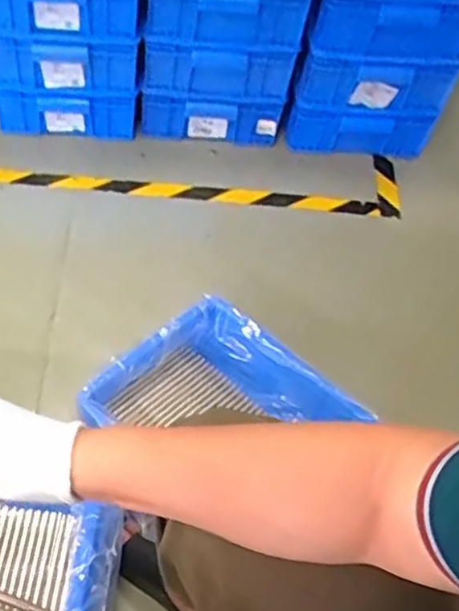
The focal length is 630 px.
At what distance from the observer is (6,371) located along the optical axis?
97.8 cm

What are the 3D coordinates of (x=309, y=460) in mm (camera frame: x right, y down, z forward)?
(51, 100, 397)

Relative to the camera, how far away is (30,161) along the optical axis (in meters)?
1.405

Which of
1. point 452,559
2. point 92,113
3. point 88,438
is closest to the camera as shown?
point 452,559

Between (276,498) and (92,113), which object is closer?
(276,498)

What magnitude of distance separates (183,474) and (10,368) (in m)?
0.683

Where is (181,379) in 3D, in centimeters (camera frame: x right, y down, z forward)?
(-7.7, 11.9, 98.8)

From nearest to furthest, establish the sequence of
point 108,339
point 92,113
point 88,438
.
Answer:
point 88,438 → point 108,339 → point 92,113

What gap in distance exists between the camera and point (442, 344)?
1.501m

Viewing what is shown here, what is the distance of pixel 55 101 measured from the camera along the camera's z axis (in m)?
1.323

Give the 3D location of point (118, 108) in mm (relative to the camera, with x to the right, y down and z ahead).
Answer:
(-228, -375, 1343)

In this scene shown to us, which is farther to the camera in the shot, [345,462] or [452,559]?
[345,462]

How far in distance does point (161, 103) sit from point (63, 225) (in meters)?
0.308

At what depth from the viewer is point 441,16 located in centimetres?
126.5

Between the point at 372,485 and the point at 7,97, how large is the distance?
45.88 inches

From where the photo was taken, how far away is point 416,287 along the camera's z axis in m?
1.449

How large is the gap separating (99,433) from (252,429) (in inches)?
3.93

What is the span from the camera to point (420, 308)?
1.475 meters

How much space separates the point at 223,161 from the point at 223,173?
0.023 m

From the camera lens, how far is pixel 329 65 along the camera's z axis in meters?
1.335

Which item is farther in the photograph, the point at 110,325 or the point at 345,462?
the point at 110,325

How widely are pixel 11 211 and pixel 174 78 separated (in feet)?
1.319

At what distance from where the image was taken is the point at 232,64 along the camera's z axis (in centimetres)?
131.0
